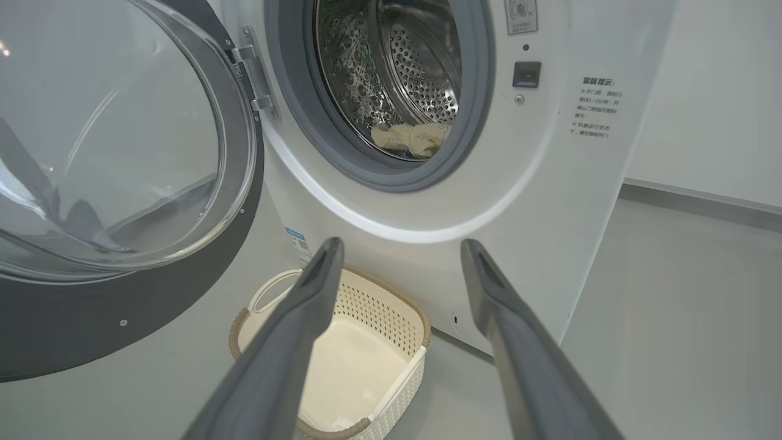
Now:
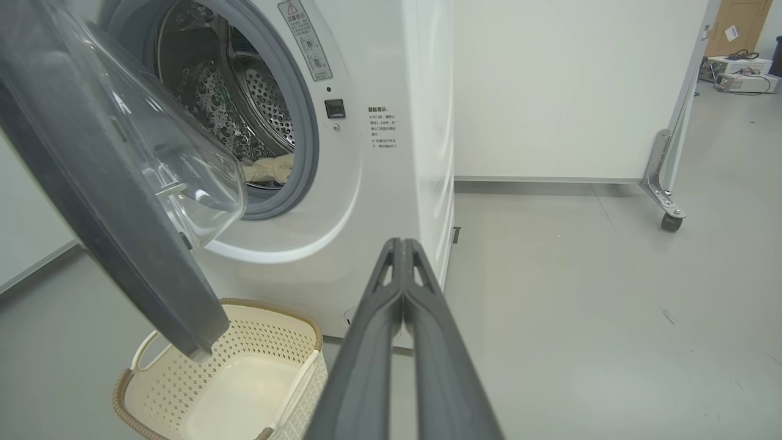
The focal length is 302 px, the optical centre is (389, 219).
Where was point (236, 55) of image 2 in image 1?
[385, 7]
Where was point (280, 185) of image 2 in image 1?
[415, 157]
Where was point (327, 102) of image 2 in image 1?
[518, 65]
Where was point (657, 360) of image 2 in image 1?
out of view
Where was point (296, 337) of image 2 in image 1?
[399, 319]
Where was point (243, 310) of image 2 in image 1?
[351, 277]
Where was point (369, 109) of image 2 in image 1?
[585, 79]
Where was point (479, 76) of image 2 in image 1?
[671, 52]
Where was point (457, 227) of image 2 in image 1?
hidden
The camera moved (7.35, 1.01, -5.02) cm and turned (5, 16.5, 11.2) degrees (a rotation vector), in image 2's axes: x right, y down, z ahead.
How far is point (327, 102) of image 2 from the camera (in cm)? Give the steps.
Match in image 1: (518, 65)
Lens distortion: small
With the camera's turn undone = (518, 65) rotated by (-5, -16.5, -11.2) degrees = (396, 93)
Disparity in x = 396 - 327 = 69 px
Pixels from centre = 396 - 389 = 7 px
Depth = (focal length * move right - pixels from centre * move ahead) / disparity = (302 * 7.35 - 7 * (-5.02)) / 69 = (2219.7 - (-35.14)) / 69 = 2254.84 / 69 = 32.7 cm
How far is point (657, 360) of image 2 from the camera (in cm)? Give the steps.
Match in image 1: out of view, so can't triangulate
Depth ~ 49.3 cm
